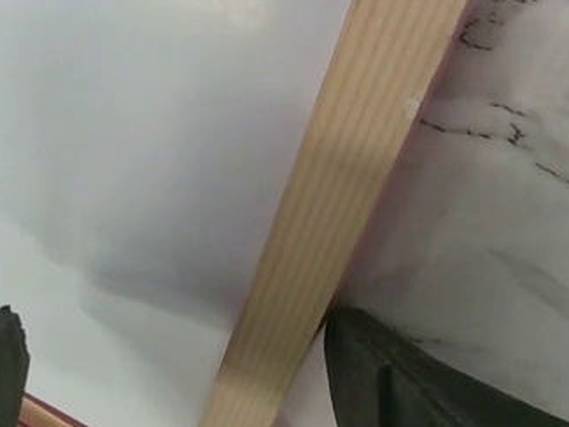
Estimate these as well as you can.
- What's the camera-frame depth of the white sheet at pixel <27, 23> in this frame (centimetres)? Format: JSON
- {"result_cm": 14.9}
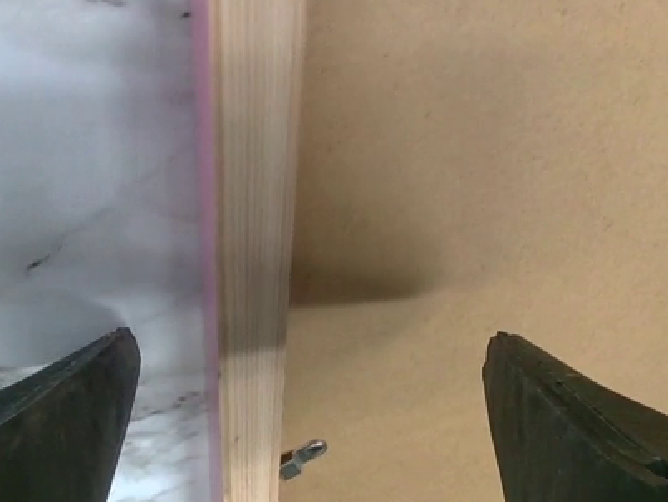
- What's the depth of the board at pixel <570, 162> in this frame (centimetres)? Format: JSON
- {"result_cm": 16.6}
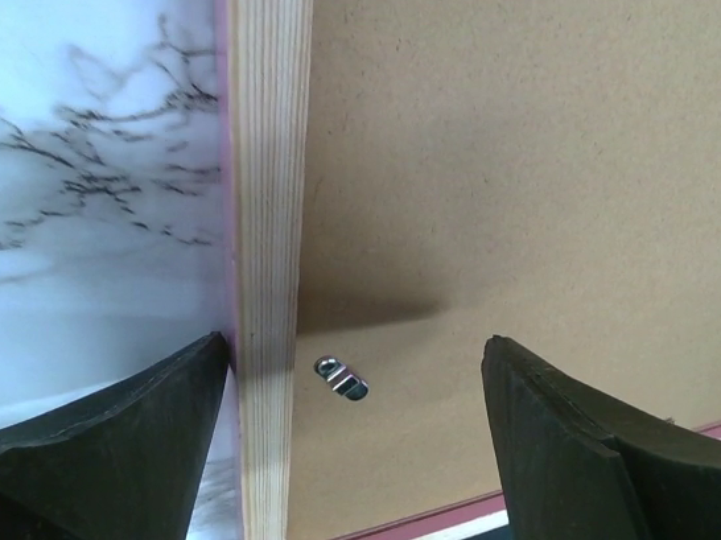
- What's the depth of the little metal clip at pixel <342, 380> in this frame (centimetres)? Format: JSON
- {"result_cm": 17.6}
